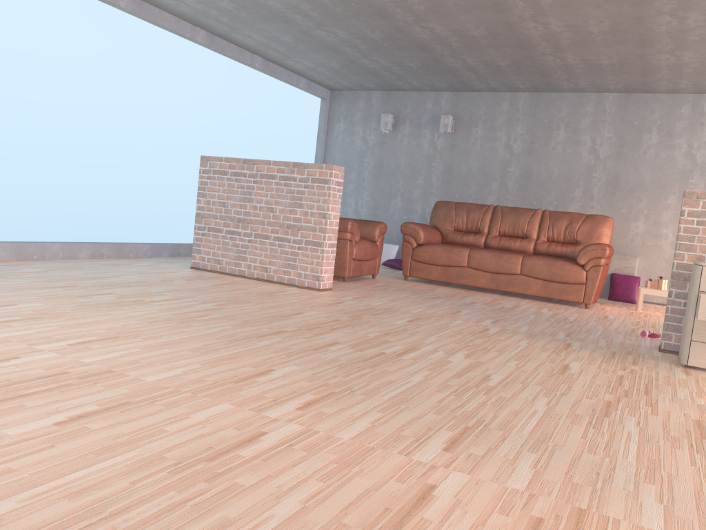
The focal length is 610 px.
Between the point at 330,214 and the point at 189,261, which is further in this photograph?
the point at 189,261

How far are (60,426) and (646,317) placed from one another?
546cm

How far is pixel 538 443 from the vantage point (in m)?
1.98

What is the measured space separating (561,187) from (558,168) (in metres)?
0.25

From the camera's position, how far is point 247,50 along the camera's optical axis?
7.27 metres

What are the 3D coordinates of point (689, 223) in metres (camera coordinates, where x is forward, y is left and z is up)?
(3.89, -2.14, 0.27)

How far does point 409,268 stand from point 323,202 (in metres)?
2.01

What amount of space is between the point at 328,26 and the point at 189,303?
345 cm

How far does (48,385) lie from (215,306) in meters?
1.84

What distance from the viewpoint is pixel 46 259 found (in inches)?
208

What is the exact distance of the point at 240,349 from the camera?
9.19 ft

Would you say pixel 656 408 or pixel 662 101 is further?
pixel 662 101

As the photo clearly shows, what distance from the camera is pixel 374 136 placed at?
29.1ft

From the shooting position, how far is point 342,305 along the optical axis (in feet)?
14.7

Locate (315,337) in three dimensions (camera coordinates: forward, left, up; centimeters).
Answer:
(324, 20, -39)

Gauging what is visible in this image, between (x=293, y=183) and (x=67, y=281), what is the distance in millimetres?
1950

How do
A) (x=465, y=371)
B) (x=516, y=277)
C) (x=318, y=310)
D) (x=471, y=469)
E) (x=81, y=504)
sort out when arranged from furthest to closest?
1. (x=516, y=277)
2. (x=318, y=310)
3. (x=465, y=371)
4. (x=471, y=469)
5. (x=81, y=504)

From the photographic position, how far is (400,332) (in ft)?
12.0

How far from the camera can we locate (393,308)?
4.59 meters

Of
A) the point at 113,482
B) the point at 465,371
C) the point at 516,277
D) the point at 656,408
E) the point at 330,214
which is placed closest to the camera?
the point at 113,482

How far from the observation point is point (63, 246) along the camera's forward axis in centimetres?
542

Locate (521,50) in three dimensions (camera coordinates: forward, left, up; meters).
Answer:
(6.11, -1.68, 2.14)

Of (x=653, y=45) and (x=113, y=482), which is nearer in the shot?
(x=113, y=482)
